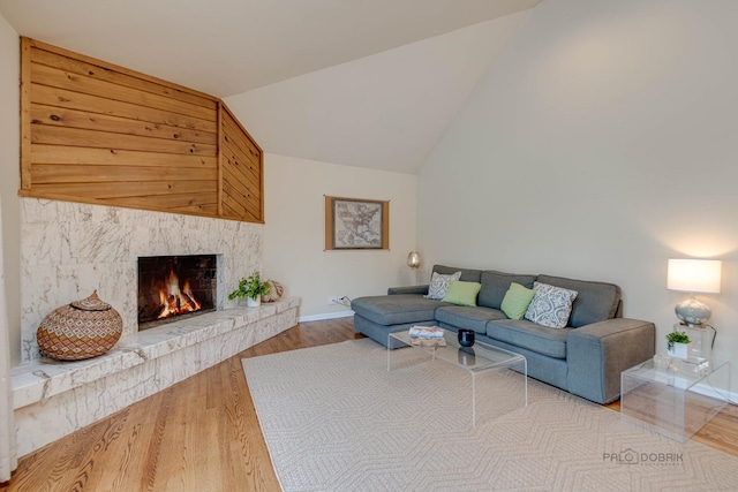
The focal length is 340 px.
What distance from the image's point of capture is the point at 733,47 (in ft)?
8.04

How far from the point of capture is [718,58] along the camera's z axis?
2.52m

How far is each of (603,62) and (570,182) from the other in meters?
1.14

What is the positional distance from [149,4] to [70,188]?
143 cm

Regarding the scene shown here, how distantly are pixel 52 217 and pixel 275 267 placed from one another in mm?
2639

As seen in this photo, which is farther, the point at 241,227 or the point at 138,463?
the point at 241,227

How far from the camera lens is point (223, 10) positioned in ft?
7.69

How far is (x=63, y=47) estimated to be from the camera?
2.47 m

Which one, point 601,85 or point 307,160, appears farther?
point 307,160

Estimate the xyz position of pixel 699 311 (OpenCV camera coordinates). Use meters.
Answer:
(2.46, 0.49, 2.50)

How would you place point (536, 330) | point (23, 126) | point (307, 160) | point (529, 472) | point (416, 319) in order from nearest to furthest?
point (529, 472) < point (23, 126) < point (536, 330) < point (416, 319) < point (307, 160)

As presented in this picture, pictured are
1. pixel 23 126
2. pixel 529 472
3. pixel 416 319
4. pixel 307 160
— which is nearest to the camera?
pixel 529 472

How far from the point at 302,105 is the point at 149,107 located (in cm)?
167

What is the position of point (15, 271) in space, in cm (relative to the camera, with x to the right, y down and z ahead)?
(-226, 16, 215)

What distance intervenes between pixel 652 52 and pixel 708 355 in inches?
99.0

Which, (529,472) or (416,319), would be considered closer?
(529,472)

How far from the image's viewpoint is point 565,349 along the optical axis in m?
2.65

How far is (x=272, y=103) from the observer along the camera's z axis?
13.2 ft

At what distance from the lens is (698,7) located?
103 inches

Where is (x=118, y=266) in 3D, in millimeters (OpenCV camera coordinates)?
(-2085, 173, 2791)

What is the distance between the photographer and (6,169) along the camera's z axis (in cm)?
209

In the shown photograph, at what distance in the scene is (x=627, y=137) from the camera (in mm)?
3057

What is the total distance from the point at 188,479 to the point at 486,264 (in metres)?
3.91
